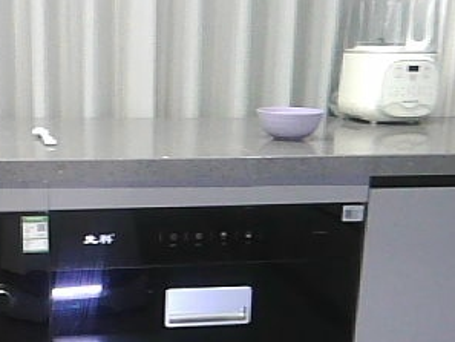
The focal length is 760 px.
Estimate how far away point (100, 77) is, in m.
1.86
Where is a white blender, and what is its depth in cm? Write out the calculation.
Position in the image: (388, 77)
Opposite edges: (345, 41), (435, 44)
Apparent span = sqrt((435 - 345)^2 + (44 - 41)^2) = 90 px
True span: about 20.8 cm
Distance = focal length * true span / apparent span = 760 * 20.8 / 90 = 175.6 cm
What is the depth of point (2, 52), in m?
1.81
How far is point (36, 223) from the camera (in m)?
1.29
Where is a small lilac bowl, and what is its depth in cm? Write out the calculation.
Position in the image: (287, 123)
Opposite edges: (261, 122), (319, 122)
Apparent span = 319 - 261 = 58 px
True span: about 11.1 cm
Distance = focal length * true span / apparent span = 760 * 11.1 / 58 = 145.4 cm
